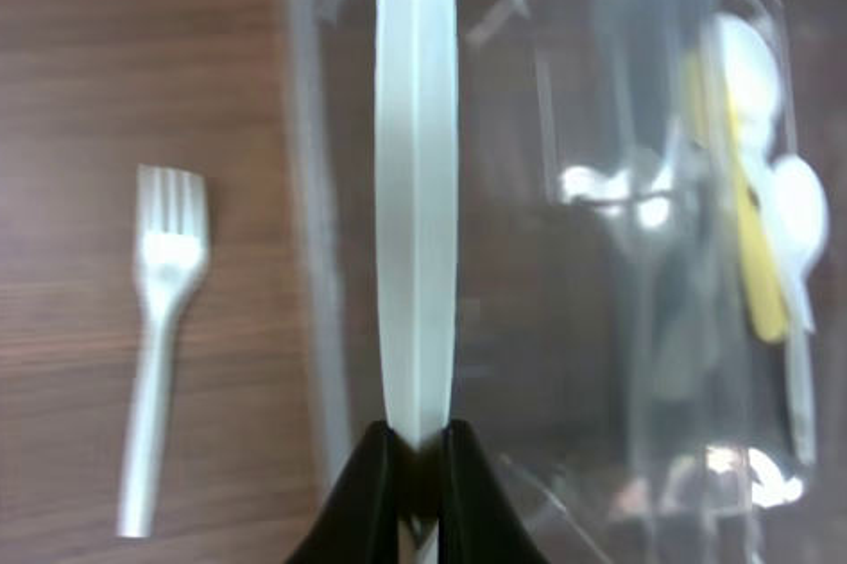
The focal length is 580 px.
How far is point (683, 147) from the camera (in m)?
0.307
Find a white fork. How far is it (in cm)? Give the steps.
Position in the image: (174, 205)
Endpoints: (156, 493), (175, 171)
Span in the image = √((175 - 156)² + (493 - 171)²) = 323 px
Real span ≈ 14.8 cm
Depth = focal length · real span / span in the image = 580 · 14.8 / 323 = 26.6 cm
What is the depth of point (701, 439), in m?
0.313
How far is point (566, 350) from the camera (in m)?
0.299
